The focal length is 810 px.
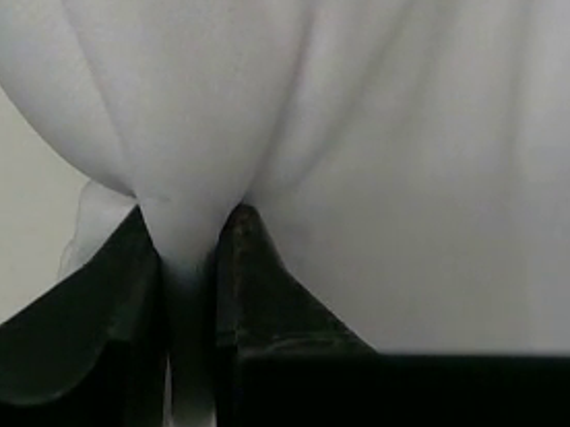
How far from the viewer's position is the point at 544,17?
252 mm

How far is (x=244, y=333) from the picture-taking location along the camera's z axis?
0.088 m

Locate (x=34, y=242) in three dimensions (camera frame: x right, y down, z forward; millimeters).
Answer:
(-93, 11, 297)

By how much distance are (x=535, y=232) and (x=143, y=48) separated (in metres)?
0.159

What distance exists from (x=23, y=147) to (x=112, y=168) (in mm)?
163

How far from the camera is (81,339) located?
85 millimetres

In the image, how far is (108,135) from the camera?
14.2 cm

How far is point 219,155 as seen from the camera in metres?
0.149

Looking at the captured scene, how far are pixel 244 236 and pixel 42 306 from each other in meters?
0.037

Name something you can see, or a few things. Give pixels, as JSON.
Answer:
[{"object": "cloth", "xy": [286, 1]}]

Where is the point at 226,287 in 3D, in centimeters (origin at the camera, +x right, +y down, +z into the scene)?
(-0.8, 0.9, 10.4)

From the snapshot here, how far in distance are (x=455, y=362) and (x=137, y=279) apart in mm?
72

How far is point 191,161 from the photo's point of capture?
145mm

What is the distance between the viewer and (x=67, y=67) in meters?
0.138

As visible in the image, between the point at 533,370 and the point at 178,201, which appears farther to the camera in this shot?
the point at 178,201

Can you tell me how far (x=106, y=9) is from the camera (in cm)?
13.4
